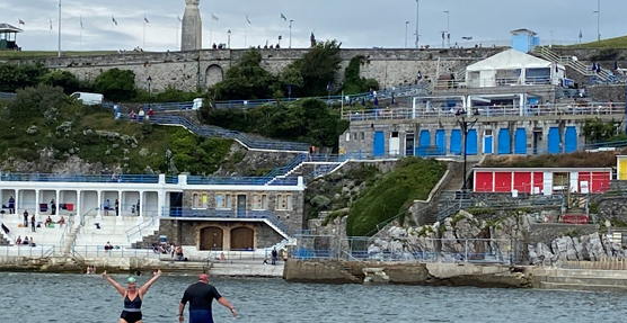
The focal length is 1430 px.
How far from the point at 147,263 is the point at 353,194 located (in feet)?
38.8

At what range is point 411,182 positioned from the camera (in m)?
65.8

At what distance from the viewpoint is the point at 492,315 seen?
42.3m

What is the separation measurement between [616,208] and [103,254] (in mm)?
22310

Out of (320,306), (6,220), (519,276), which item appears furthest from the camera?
(6,220)

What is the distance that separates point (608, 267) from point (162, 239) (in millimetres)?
23410

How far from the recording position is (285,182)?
234ft

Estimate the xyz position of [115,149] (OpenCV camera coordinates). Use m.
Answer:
(-10.93, -0.68, 78.46)

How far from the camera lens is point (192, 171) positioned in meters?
76.6

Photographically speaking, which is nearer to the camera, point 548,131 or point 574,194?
point 574,194

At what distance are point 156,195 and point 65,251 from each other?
31.8ft

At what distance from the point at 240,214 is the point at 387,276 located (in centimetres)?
1444

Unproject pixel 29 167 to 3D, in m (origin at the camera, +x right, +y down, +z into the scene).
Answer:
(-15.54, 0.32, 77.55)

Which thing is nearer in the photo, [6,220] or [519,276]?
[519,276]

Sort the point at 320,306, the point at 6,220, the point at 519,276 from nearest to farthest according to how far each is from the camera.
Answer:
1. the point at 320,306
2. the point at 519,276
3. the point at 6,220

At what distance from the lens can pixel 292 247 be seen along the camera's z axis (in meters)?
64.8

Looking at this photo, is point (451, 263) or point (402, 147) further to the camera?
point (402, 147)

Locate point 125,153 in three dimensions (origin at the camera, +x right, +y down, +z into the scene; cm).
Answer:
(-1032, -43, 7812)

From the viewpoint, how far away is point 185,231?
7162 cm

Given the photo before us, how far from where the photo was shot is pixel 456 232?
59910 mm

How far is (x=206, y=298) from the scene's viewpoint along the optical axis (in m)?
25.6

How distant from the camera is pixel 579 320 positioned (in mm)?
41218

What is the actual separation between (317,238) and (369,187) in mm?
6044
